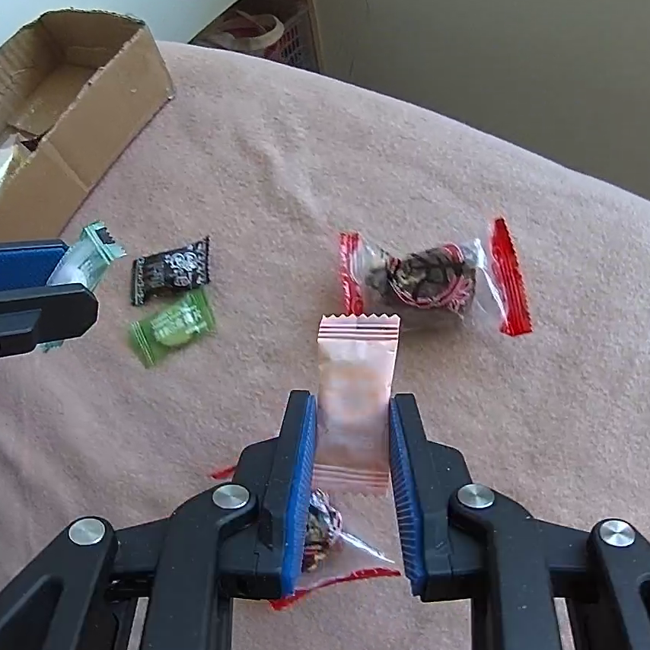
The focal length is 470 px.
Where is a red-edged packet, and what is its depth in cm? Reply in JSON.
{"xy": [471, 279], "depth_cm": 19.1}
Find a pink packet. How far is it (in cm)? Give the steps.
Pixel: (357, 348)
Edge pixels: (353, 491), (359, 315)
Size in the image = sqrt((359 - 353)**2 + (491 - 315)**2) = 176 px
Real size ~ 4.7 cm
Depth = focal length * real size / size in the image = 470 * 4.7 / 176 = 12.6 cm
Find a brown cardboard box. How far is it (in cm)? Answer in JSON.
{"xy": [52, 93], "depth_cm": 31.4}
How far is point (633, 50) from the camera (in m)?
0.470
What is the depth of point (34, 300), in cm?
11.6
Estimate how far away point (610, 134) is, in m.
0.602
